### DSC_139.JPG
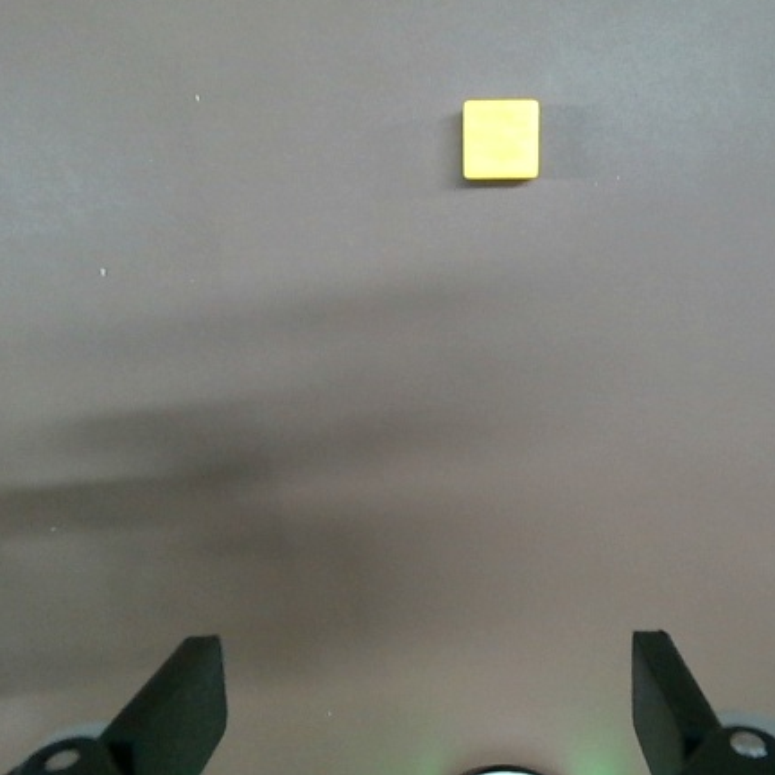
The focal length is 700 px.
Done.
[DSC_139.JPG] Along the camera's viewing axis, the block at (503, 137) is 460 millimetres out.
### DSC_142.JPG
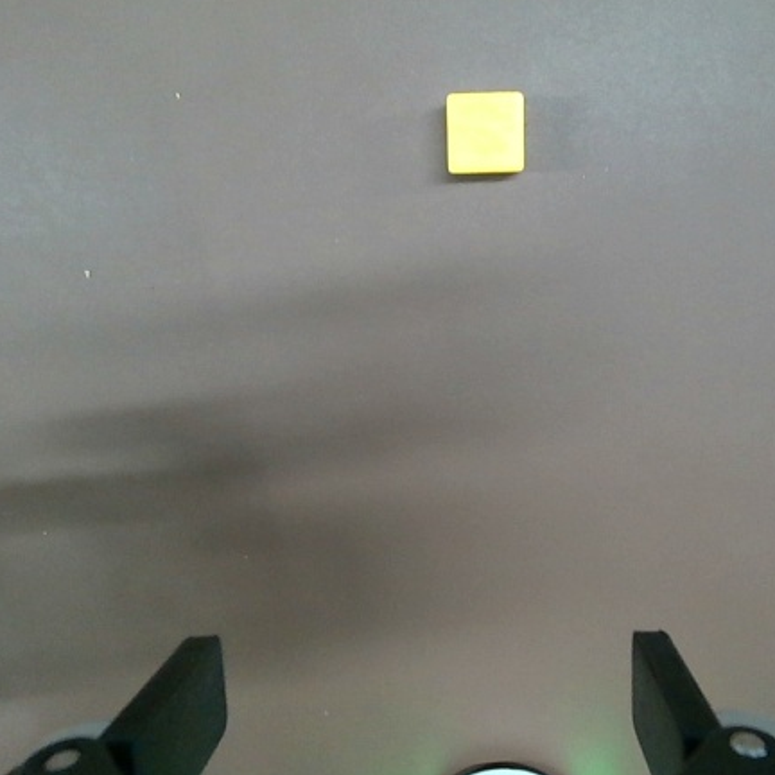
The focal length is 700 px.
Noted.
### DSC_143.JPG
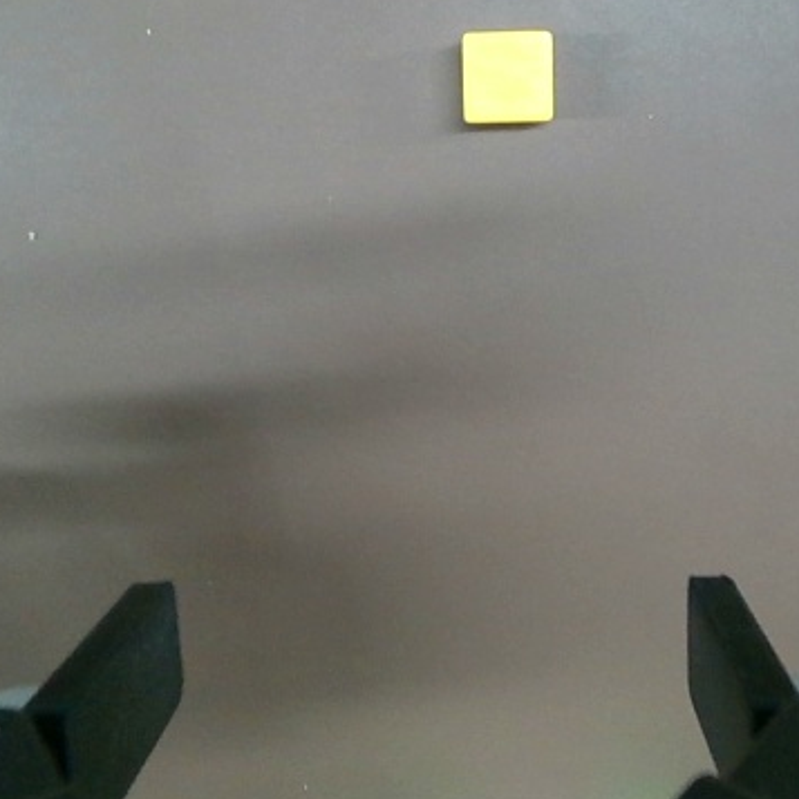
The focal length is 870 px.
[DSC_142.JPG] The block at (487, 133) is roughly 53 millimetres across.
